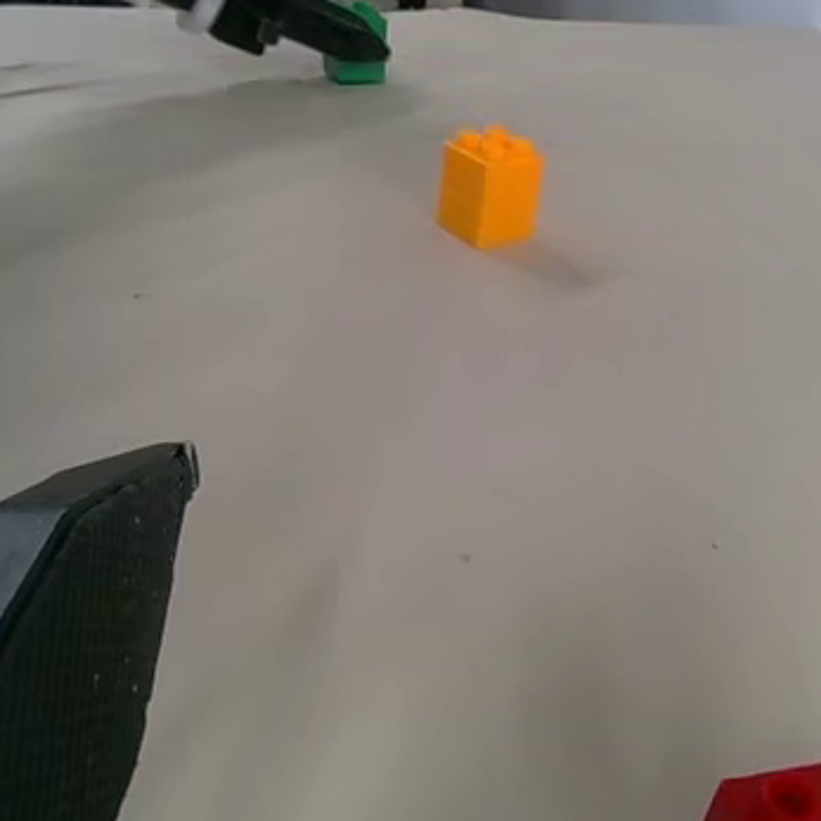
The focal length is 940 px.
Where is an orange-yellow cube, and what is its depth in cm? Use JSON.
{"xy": [493, 169], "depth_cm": 37.7}
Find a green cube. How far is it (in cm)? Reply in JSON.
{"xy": [339, 69], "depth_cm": 55.7}
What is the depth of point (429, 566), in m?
0.230
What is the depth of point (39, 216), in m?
0.374
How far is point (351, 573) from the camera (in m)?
0.226
